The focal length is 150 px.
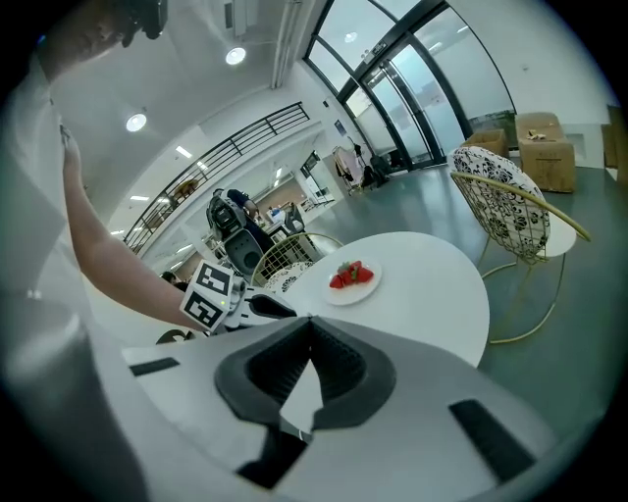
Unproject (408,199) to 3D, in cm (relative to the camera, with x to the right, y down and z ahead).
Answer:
(162.4, -80.3, 220.7)

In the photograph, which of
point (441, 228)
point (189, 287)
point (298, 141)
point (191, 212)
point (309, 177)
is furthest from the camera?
point (309, 177)

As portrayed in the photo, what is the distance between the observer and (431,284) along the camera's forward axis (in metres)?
0.215

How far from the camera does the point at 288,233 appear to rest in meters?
1.947

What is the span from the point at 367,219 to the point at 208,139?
16.653 feet

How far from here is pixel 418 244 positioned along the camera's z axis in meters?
0.314

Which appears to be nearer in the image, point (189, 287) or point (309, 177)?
point (189, 287)

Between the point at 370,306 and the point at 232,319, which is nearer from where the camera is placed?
the point at 232,319

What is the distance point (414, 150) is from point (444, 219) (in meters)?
2.348

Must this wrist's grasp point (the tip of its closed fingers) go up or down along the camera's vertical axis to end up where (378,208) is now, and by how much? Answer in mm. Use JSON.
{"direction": "up", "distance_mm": 793}

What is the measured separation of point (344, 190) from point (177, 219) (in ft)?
17.435

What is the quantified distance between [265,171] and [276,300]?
5.134m

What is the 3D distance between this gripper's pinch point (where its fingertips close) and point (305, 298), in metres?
0.307

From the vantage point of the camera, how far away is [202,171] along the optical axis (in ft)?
11.751

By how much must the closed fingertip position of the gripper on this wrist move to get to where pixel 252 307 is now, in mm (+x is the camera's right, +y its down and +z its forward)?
(-101, 56, 140)

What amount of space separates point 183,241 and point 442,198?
6459 millimetres

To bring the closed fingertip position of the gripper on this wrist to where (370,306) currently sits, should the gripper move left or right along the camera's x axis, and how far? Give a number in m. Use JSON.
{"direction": "right", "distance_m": 0.116}

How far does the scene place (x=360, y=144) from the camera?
354.2 centimetres

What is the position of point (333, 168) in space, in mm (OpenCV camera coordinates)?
(672, -2602, 4557)

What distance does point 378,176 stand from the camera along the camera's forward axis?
3.475 metres

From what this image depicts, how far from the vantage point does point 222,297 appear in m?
0.191

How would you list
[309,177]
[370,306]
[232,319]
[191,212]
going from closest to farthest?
[232,319], [370,306], [191,212], [309,177]

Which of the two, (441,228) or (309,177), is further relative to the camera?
(309,177)

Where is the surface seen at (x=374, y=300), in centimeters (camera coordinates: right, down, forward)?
(11.9, 10.4, 26.7)

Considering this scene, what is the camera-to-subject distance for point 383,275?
0.308m

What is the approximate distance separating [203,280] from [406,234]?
1.537ft

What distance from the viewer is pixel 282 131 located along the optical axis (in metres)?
3.841
